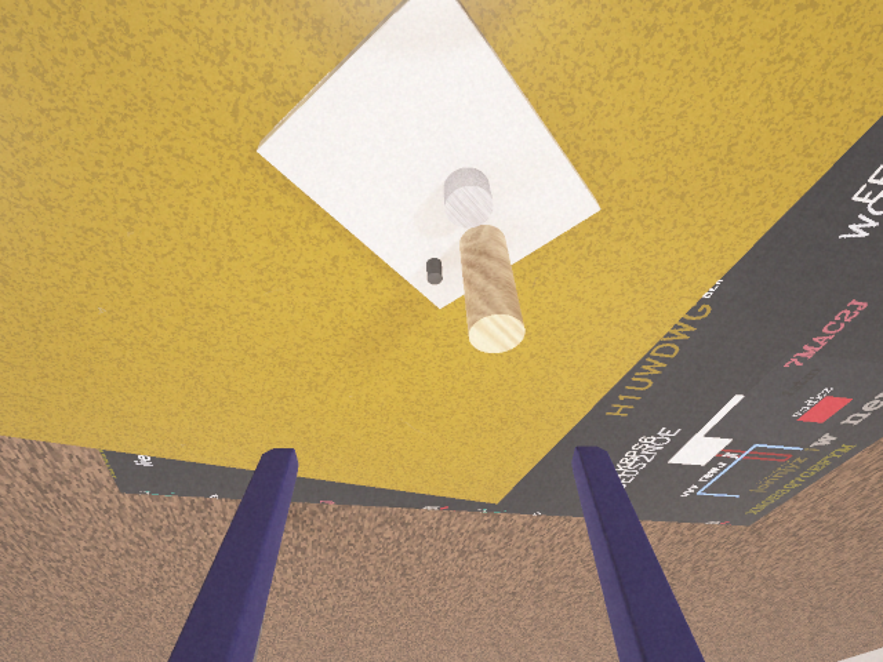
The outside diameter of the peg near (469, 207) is 1 inch.
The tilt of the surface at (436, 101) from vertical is 90°.
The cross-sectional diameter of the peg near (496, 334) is 1 inch.
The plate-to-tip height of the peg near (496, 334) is 3 inches.
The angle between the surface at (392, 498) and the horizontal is 0°.
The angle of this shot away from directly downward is 46°.
